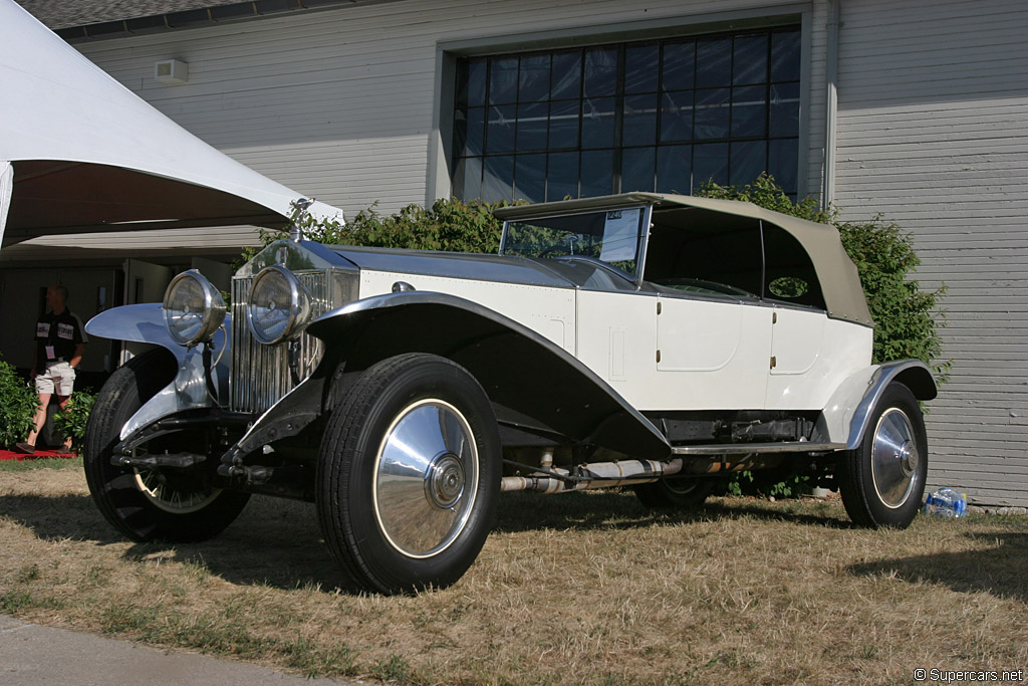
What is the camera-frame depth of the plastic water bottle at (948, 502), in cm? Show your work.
Edge pixels: (925, 502), (967, 502)
Real span parallel to the image plane ~ 32.2 cm
Span in the image = 967 - 925 = 42 px
Focal length ~ 940 px
Depth = focal length * real span / span in the image = 940 * 32.2 / 42 = 720.7 cm
